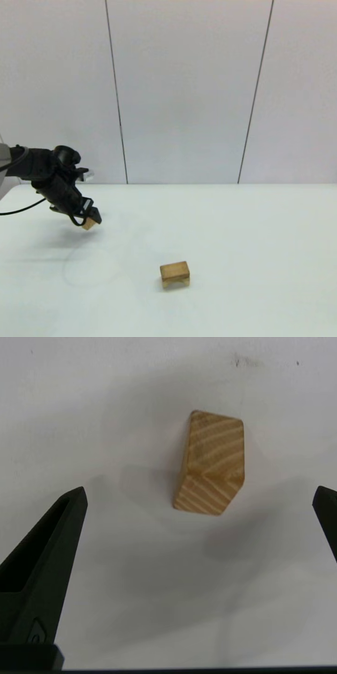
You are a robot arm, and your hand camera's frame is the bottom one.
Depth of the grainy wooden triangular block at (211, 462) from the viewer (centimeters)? Around 12.7 cm.
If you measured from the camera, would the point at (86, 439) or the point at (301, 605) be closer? The point at (86, 439), by the look of it.
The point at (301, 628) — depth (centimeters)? About 17.9 cm from the camera.
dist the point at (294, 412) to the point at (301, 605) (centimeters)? Looks like 11.1 cm.
